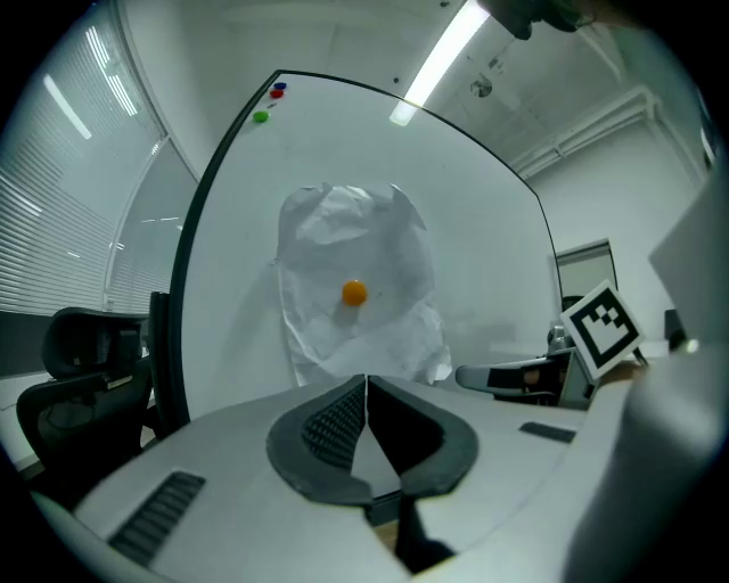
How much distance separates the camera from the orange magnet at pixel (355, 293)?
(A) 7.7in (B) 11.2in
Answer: A
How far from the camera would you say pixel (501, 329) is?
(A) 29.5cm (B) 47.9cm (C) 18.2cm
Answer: A
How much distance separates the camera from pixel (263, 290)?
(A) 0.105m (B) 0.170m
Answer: B
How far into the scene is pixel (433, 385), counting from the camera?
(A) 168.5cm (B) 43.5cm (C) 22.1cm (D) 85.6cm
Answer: C
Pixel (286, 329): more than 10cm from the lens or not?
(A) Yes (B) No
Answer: A
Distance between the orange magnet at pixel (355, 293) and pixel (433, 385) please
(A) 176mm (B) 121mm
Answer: A
